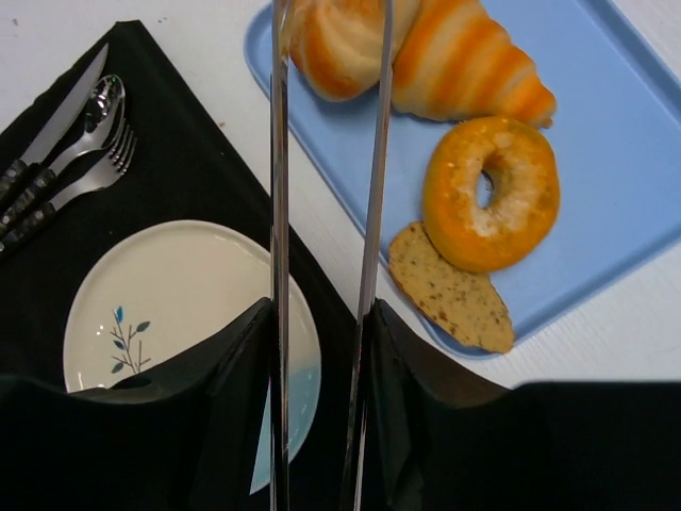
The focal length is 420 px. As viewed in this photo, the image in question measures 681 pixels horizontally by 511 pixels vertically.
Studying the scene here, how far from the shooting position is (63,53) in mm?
357

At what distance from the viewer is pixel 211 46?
0.333m

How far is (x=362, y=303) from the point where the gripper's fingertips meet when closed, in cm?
13.5

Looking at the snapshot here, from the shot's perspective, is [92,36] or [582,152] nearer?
[582,152]

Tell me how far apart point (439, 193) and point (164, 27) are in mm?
272

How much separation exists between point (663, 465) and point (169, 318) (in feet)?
1.068

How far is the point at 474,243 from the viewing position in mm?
247

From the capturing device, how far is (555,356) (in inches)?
10.99

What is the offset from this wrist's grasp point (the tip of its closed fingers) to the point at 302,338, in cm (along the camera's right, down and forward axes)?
(-2.0, 3.7, 14.3)

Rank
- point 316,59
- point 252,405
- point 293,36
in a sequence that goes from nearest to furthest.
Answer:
point 252,405
point 316,59
point 293,36

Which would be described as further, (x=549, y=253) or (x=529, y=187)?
(x=549, y=253)

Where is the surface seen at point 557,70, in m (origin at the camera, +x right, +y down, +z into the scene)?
(0.149, -0.132, 0.285)

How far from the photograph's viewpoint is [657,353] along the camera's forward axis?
0.269 metres

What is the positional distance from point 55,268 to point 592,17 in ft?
1.464

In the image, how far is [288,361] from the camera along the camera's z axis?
0.962ft

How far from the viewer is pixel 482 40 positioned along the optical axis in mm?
252

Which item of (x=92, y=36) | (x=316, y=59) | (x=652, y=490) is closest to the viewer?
(x=652, y=490)

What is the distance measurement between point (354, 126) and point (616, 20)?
0.617ft

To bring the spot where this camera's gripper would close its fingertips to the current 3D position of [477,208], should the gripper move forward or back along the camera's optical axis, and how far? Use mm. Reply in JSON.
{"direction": "forward", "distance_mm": 101}

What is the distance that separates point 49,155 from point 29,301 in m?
0.122

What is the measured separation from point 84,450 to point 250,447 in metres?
0.071

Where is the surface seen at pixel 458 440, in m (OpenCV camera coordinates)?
(0.014, 0.021, 0.050)

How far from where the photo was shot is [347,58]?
0.243 metres

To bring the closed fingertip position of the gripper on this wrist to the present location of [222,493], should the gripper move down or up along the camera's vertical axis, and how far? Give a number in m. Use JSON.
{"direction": "down", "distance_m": 0.031}

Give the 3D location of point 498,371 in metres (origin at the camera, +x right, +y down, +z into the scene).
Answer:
(0.108, 0.075, 0.285)

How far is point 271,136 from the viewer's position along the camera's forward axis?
31.9cm

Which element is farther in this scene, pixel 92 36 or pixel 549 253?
pixel 92 36
